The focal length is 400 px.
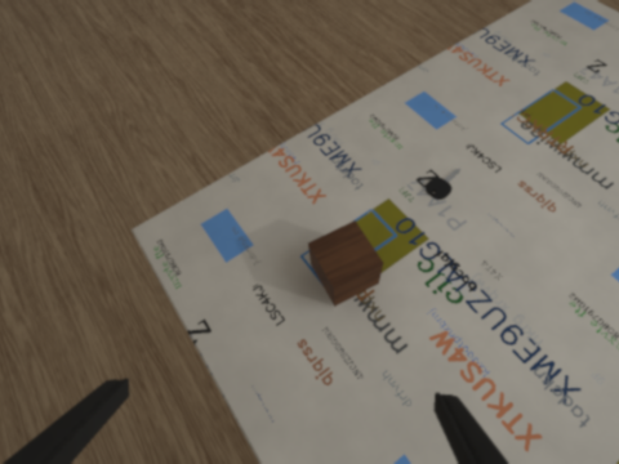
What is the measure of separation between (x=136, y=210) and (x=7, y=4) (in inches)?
62.06

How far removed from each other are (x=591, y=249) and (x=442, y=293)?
6.14 inches

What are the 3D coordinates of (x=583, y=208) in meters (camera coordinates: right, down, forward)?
(0.285, -0.025, 0.411)

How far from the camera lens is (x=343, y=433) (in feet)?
1.070

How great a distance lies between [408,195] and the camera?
0.433 metres

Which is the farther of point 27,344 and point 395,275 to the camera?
point 27,344

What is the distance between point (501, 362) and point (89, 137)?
1640 millimetres

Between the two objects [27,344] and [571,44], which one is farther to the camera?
[27,344]

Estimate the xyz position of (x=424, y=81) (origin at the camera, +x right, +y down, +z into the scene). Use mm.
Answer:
(150, -195, 515)

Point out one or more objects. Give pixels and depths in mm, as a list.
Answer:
- key (440,186): 432 mm
- block (344,262): 346 mm

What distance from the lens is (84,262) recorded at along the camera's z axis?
127.8 cm

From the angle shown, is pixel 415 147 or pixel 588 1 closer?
pixel 415 147

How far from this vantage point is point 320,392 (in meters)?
0.343

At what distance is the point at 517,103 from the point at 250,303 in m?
0.399

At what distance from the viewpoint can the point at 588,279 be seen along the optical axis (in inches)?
14.74

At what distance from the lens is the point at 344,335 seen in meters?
0.364

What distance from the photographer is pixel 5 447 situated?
1.030m

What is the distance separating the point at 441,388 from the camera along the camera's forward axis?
33.7 cm
